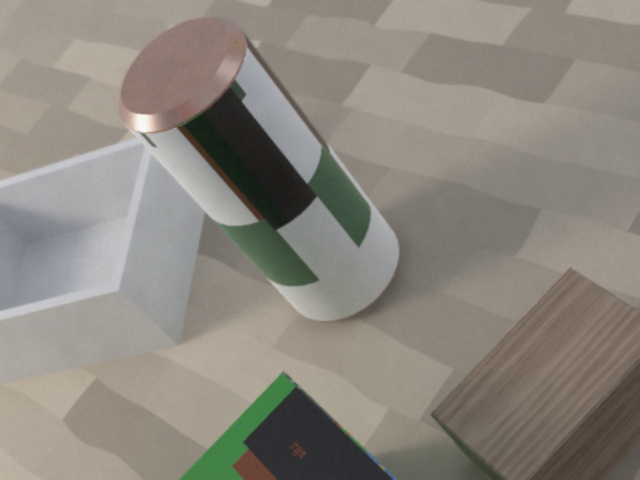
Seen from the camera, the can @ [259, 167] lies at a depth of 15.8 inches.
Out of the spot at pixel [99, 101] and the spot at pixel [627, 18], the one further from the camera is the spot at pixel [99, 101].
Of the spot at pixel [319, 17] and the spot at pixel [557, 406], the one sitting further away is the spot at pixel [319, 17].
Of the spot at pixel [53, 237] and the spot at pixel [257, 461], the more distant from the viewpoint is the spot at pixel [53, 237].
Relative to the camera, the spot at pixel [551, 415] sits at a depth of 14.1 inches.
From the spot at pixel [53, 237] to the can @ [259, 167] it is 9.2 inches.
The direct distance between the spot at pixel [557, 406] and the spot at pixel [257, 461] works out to 3.8 inches.
